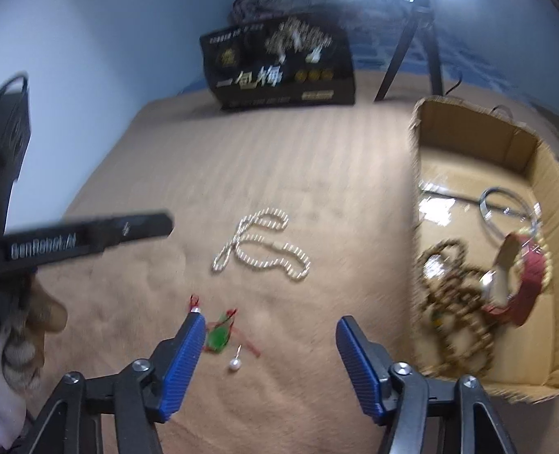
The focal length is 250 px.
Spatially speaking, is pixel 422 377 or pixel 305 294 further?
pixel 305 294

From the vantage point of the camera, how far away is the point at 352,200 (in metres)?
0.231

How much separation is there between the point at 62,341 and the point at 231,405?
0.257 metres

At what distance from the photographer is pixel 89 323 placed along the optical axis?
0.217 metres

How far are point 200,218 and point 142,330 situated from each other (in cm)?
13.3

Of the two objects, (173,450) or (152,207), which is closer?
(173,450)

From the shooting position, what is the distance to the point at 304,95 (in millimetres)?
347

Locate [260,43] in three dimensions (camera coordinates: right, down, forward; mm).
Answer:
(-24, -281, 309)

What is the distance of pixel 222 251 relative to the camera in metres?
0.228

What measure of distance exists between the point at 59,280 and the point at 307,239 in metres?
0.380

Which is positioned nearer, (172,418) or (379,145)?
(172,418)

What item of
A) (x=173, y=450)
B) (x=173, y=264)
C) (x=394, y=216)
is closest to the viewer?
(x=173, y=450)

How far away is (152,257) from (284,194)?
0.157 metres

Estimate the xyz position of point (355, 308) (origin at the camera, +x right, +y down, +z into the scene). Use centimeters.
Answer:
(5.5, 5.8, 17.0)

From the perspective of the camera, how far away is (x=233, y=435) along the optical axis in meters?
0.131

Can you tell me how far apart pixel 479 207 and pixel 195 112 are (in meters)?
0.495

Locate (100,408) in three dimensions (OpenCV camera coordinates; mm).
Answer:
(-57, 56, 49)

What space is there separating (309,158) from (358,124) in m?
0.094

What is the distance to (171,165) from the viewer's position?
34.9 centimetres

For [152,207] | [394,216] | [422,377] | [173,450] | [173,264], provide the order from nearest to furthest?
1. [422,377]
2. [173,450]
3. [394,216]
4. [173,264]
5. [152,207]

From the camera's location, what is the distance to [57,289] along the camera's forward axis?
26.5cm

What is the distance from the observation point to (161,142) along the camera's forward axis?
0.411 m

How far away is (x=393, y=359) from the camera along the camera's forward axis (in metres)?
0.140
